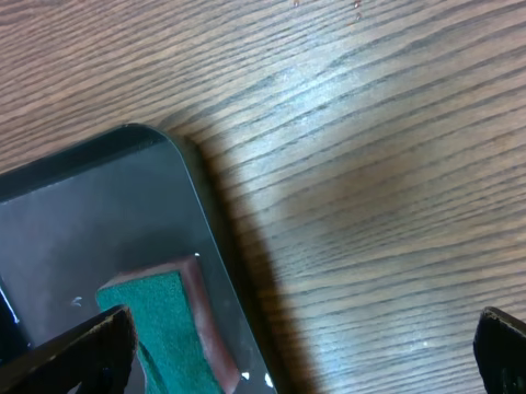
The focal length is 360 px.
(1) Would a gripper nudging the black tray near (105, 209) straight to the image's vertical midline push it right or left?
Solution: right
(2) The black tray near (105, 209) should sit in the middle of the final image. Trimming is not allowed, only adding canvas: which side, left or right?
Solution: left
